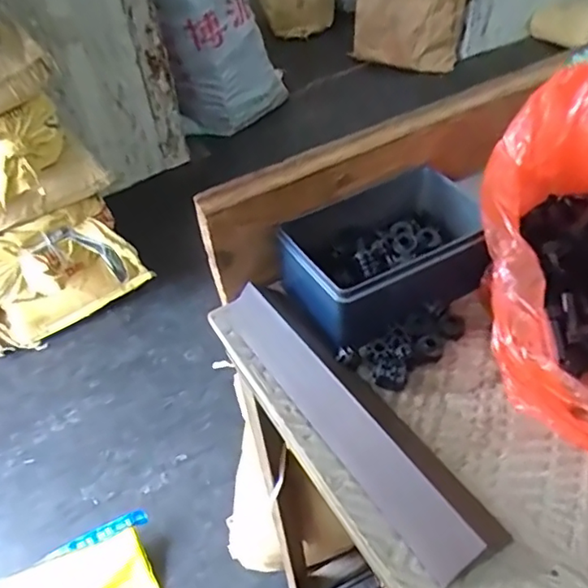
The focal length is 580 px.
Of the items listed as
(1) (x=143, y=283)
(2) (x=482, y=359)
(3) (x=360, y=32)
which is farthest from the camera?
(3) (x=360, y=32)

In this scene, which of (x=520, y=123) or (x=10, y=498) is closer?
(x=520, y=123)

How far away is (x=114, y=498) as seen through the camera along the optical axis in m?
1.25

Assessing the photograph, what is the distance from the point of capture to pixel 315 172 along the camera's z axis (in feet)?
1.42

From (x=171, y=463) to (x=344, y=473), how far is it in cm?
102.6

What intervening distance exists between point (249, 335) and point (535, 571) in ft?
0.77

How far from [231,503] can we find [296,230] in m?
0.91

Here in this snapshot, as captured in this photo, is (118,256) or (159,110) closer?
(118,256)

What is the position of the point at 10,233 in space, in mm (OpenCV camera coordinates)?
(-714, -152, 1458)

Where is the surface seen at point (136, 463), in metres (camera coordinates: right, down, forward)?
(-0.366, 0.392, 1.330)

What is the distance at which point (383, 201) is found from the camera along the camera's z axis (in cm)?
48.7

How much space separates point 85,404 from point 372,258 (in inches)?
47.98

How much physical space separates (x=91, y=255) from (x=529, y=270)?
4.650 feet

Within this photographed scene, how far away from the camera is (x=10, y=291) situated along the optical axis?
4.998 ft

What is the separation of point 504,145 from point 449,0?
2395 mm

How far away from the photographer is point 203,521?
1.20 metres

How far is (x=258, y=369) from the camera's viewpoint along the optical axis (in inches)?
16.41

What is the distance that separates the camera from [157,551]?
3.841 ft

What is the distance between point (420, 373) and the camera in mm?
404

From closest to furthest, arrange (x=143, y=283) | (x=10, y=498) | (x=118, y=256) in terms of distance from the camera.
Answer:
(x=10, y=498), (x=118, y=256), (x=143, y=283)

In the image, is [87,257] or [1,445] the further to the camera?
[87,257]

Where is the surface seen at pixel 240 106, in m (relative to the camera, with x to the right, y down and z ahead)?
(-0.216, -0.758, 2.373)

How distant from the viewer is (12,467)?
136.1 cm
